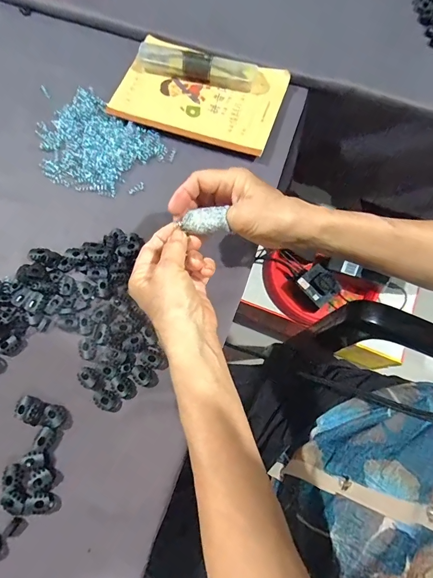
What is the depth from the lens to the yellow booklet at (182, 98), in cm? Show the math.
Edges: (125, 74), (276, 115)
Actual size across the line of sight ≈ 20.6 cm
Apparent size = √((276 - 125)² + (115 - 74)²) = 156 px
Focal length ≈ 340 px
Depth = focal length · actual size / apparent size = 340 · 20.6 / 156 = 44.9 cm
